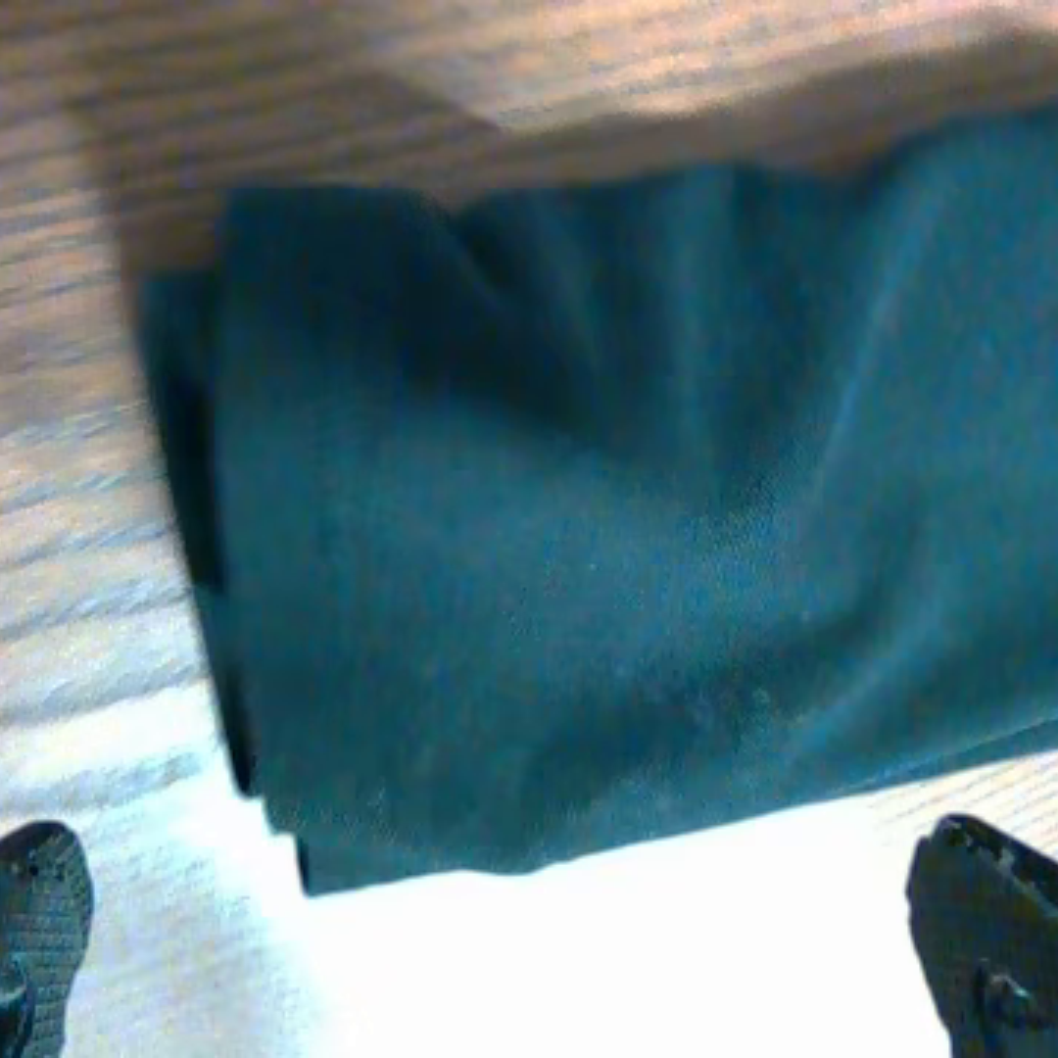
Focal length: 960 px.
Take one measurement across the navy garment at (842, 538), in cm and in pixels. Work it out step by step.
Physical size ~ 13.3 cm
Endpoints: (788, 174), (879, 784)
Size in the image = sqrt((879 - 788)**2 + (784 - 174)**2) = 617 px
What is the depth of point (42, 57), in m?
0.146
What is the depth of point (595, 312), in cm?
17.1
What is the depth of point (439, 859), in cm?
19.0
